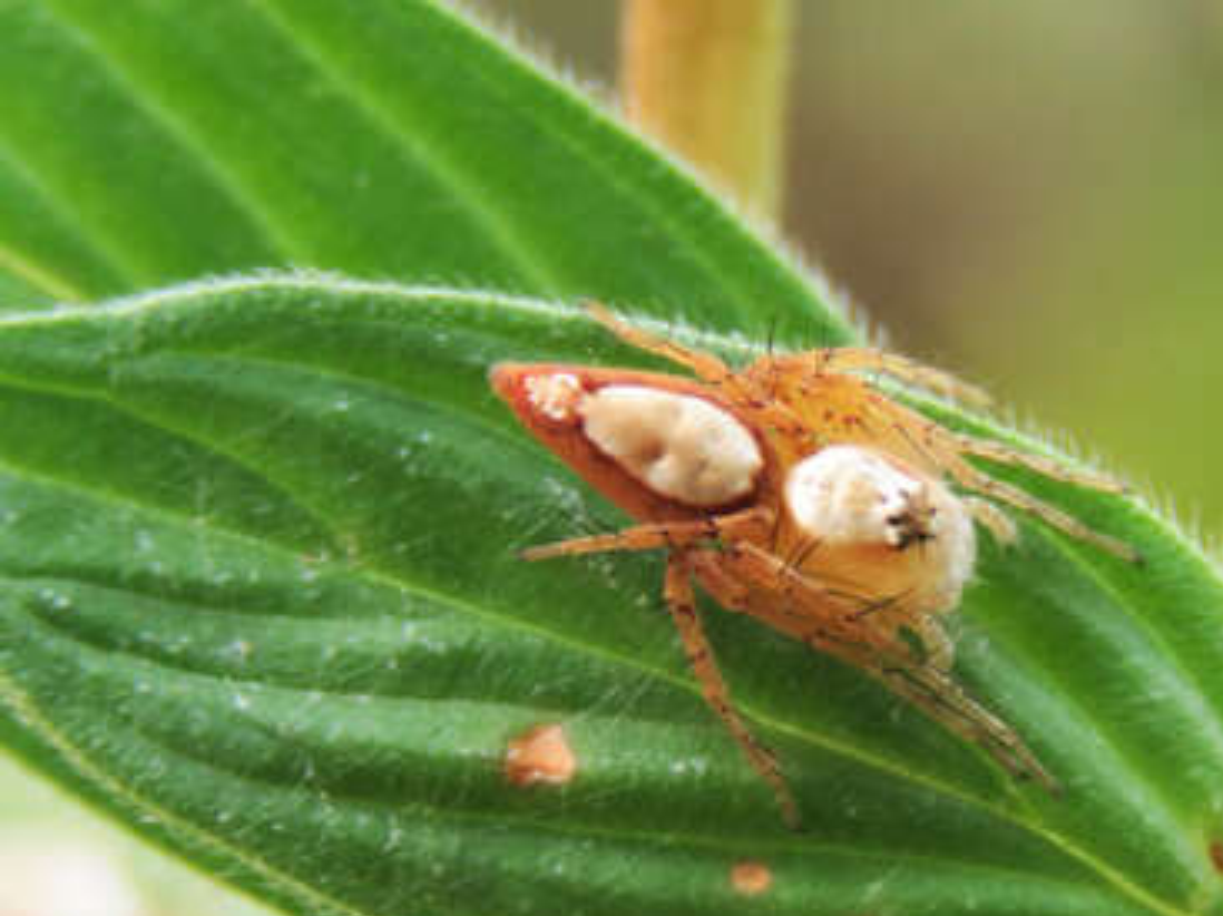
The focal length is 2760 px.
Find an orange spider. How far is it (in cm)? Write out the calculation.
Position in the image: (793, 509)
Endpoints: (492, 369), (1054, 783)
Apparent size = sqrt((1054 - 492)**2 + (783 - 369)**2) = 698 px
Actual size ~ 1.1 cm
Depth = focal length * actual size / apparent size = 2760 * 1.1 / 698 = 4.3 cm
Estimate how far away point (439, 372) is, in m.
0.036
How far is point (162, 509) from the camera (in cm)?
3.5
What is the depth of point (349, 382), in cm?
3.5
